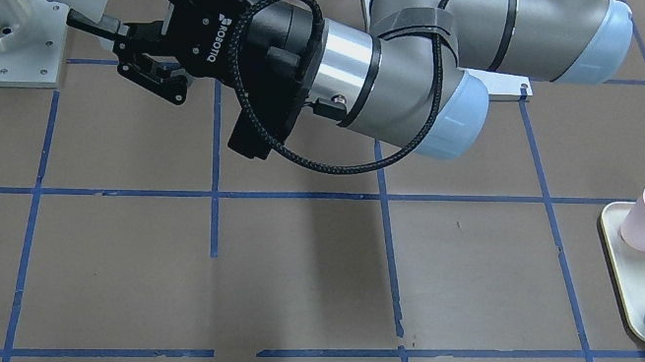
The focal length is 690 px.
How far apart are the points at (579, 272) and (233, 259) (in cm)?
47.2
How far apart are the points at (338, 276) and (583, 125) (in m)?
0.480
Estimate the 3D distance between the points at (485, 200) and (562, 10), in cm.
43.3
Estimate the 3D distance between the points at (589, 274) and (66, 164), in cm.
74.7
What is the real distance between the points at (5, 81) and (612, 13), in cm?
83.2
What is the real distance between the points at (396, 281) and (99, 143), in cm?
47.1
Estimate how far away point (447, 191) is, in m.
0.989
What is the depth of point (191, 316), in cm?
87.2
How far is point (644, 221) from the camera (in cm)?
90.2
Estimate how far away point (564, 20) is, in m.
0.581
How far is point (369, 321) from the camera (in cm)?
88.3
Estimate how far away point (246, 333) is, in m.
0.864
